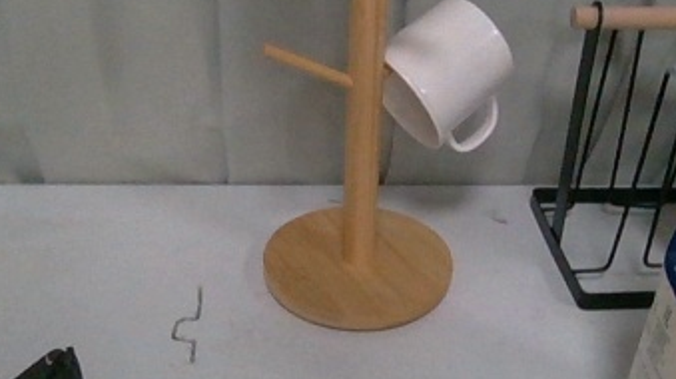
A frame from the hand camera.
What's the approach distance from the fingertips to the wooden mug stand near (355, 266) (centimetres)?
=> 35.1 cm
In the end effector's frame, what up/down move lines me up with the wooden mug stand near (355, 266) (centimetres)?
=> down: 23.6 cm
